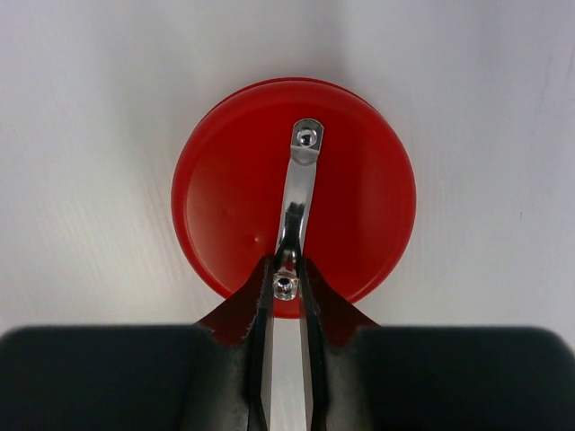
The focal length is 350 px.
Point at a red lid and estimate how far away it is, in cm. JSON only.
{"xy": [232, 163], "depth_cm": 13.7}
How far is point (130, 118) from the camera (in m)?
0.154
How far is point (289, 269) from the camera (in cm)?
13.9
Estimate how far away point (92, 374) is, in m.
0.031
